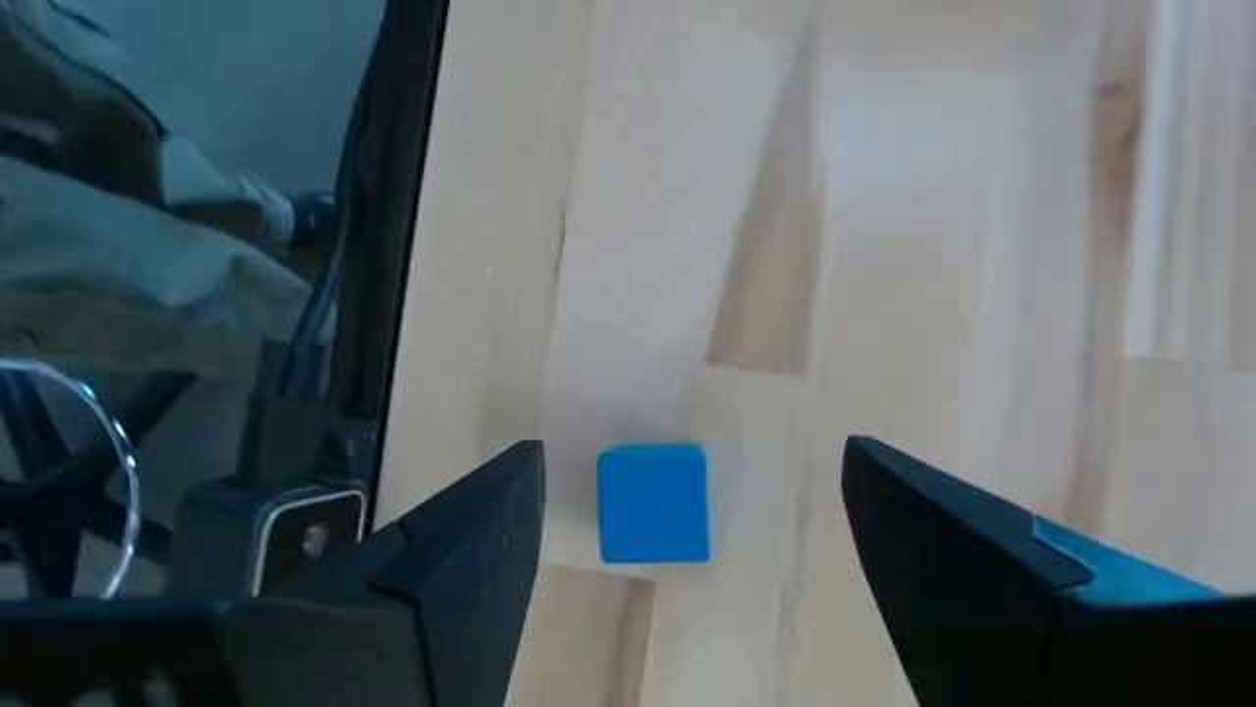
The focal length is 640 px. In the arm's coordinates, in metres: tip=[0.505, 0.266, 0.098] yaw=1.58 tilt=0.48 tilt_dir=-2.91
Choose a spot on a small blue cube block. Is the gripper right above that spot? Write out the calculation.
Small blue cube block: pixel (652, 474)
Spot straight below the gripper: (709, 442)
Error right in the image ≈ -0.016 m
Error up in the image ≈ -0.007 m
Image right, in the arm's axes = (cos(yaw), sin(yaw)) = (cos(1.58), sin(1.58)) = (-0.009, 1.000)
Image up, in the arm's axes = (-sin(yaw), cos(yaw)) = (-1.000, -0.009)
Move = error right × image right + error up × image up = -0.016 × (-0.009, 1.000) + (-0.007) × (-1.000, -0.009) = (0.007, -0.016) m
New position = tip + move = (0.505, 0.266) + (0.007, -0.016) = (0.512, 0.250) m
Length of the move = √(0.007² + (-0.016)²) = 0.017 m
Lined up (within 0.02 m)? 0.017 < 0.02, so yes
